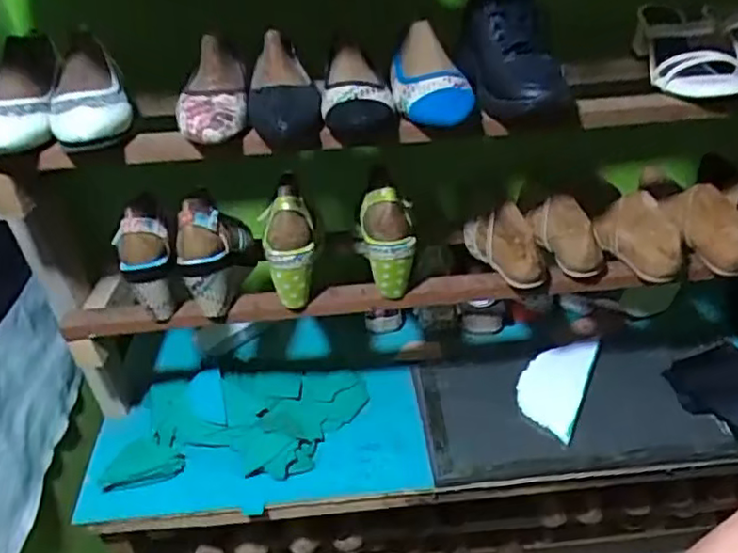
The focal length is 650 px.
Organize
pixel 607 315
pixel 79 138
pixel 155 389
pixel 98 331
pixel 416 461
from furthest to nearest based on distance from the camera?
pixel 607 315 → pixel 155 389 → pixel 416 461 → pixel 98 331 → pixel 79 138

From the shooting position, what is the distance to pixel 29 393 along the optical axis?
92.9cm

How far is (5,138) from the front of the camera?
0.693 meters

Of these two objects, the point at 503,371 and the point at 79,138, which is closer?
the point at 79,138

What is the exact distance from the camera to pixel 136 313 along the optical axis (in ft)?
2.830

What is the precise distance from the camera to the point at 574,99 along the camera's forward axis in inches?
31.42

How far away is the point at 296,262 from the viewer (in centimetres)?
80.2

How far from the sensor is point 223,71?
0.783 meters

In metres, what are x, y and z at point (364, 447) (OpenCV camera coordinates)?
(-0.007, 0.264, 1.001)

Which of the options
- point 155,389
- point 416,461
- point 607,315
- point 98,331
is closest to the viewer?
point 98,331

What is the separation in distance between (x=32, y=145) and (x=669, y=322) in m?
1.074

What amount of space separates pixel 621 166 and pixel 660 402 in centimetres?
39.4

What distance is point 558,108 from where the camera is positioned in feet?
2.515

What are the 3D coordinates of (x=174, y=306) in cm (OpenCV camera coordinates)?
(-25.5, 3.9, 85.0)

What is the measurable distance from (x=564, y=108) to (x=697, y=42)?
19.4cm

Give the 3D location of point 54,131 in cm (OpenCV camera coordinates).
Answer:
(-33.1, -15.3, 67.9)

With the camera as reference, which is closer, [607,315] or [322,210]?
[322,210]

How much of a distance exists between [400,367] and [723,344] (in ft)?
1.805

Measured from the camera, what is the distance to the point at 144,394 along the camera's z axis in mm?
1082

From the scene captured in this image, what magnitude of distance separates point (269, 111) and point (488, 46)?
10.99 inches

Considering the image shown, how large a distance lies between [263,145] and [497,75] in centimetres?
29.2

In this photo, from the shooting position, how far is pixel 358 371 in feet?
3.707

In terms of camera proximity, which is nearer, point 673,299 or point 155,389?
point 155,389
